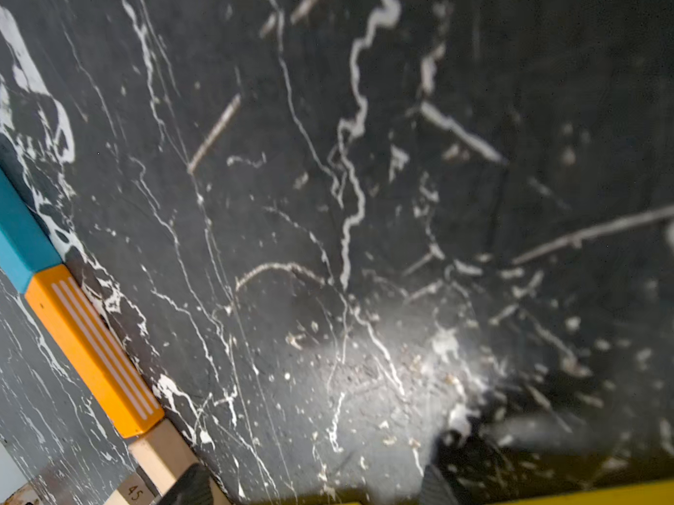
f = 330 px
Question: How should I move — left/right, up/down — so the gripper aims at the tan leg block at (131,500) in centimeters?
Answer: left 13.2, down 13.8

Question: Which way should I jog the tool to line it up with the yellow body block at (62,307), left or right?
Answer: left

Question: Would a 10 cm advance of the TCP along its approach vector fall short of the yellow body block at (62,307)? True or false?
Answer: false

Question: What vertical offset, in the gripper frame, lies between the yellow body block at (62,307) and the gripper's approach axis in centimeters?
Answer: up 1.2

